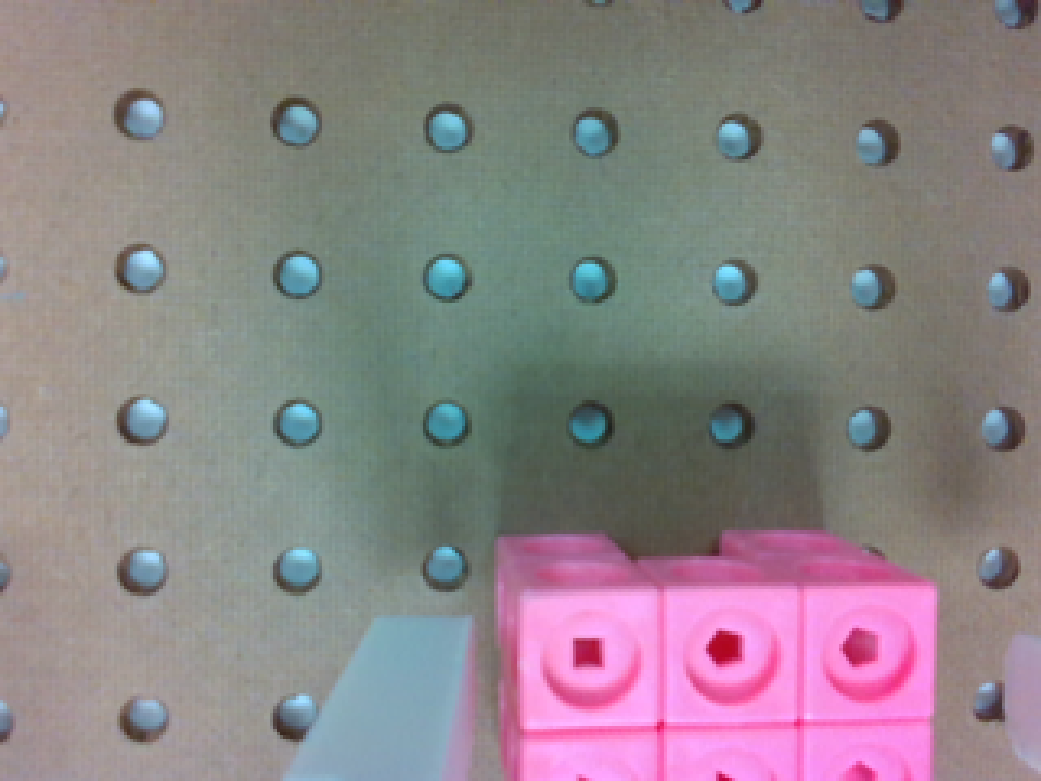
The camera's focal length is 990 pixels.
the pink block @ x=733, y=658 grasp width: 1.9 centimetres
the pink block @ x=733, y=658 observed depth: 14.3 centimetres
